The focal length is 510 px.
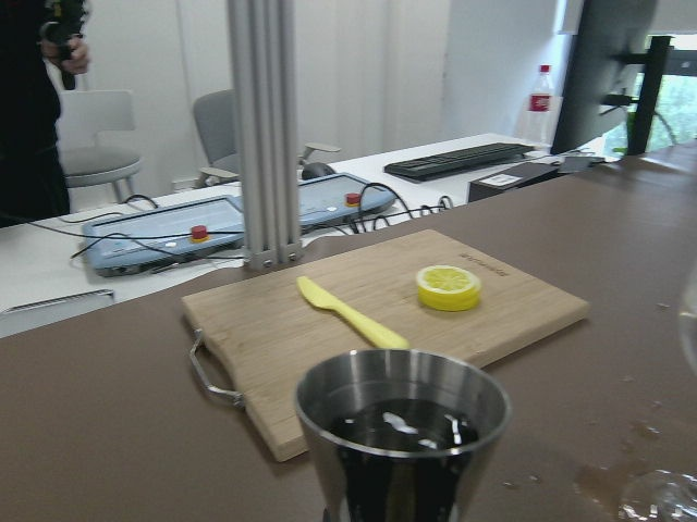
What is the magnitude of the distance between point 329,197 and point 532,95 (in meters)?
0.812

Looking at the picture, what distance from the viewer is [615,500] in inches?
12.21

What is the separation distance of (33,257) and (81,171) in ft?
2.699

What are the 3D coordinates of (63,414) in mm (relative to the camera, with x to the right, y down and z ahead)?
(-219, 116, 387)

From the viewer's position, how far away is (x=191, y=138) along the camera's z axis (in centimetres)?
243.5

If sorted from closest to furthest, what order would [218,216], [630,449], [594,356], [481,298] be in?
[630,449], [594,356], [481,298], [218,216]

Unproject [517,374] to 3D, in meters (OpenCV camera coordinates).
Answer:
(0.140, 0.092, 0.421)

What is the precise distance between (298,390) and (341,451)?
0.034 m

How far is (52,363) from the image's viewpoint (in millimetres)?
446

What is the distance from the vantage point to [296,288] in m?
0.530

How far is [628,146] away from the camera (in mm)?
1126

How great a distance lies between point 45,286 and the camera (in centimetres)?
80.5

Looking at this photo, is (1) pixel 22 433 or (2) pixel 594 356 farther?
(2) pixel 594 356

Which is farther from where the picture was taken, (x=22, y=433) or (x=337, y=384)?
(x=22, y=433)

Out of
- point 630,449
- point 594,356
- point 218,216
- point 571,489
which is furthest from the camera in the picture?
point 218,216

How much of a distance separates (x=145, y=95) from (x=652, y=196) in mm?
2097

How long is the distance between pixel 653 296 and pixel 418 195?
690 mm

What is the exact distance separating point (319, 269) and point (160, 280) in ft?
1.202

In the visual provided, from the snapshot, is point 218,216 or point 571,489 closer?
point 571,489

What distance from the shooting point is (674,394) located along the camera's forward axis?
39.4 centimetres

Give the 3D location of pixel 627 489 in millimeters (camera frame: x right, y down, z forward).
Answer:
(175, 142, 316)

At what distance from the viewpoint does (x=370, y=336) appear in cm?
43.5

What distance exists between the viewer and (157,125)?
7.618 ft
